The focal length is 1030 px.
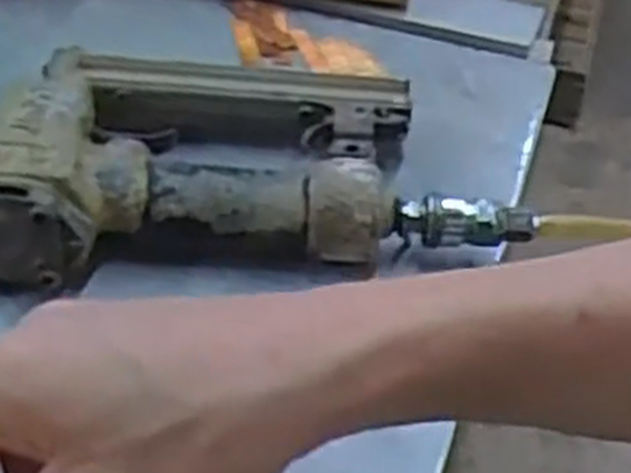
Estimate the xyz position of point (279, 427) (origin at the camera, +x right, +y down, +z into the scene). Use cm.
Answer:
(-0.9, 4.6, 25.0)

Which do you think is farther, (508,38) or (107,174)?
(508,38)

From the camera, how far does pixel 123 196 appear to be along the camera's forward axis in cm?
42.4

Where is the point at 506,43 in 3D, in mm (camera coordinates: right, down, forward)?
(108, -110, 584)

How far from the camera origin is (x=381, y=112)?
0.483 metres

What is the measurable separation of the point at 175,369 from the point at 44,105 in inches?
8.98

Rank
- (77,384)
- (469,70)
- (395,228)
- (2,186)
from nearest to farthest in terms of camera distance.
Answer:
(77,384)
(2,186)
(395,228)
(469,70)

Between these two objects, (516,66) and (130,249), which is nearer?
(130,249)

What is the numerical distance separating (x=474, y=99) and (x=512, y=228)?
132 mm

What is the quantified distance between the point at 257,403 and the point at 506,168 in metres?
0.295

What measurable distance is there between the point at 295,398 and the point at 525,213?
219mm

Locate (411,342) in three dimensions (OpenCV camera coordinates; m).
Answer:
(0.024, 0.026, 0.256)

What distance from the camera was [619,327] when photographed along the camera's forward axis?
0.900ft

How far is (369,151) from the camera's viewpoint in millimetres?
467

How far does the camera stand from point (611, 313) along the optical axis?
0.893ft

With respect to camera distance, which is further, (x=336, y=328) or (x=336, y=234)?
(x=336, y=234)

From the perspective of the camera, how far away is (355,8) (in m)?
0.600

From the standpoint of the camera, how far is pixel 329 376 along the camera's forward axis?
24.9 cm

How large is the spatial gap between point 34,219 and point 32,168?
0.84 inches

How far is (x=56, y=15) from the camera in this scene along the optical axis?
0.584 m

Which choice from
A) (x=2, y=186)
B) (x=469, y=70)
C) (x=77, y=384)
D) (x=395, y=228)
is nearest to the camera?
(x=77, y=384)

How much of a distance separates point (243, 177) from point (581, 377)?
0.198m

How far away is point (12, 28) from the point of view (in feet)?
1.870
